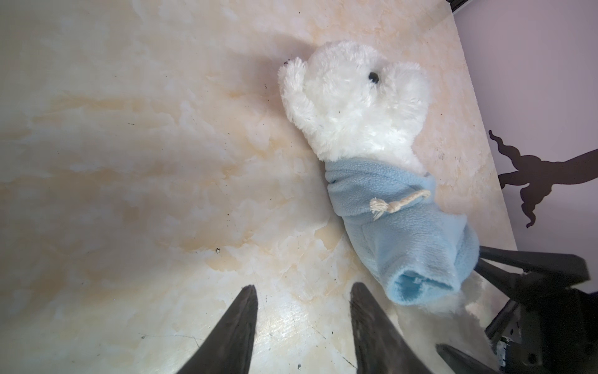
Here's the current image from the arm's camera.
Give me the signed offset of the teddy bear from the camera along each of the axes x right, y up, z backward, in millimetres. (43, 59, -169)
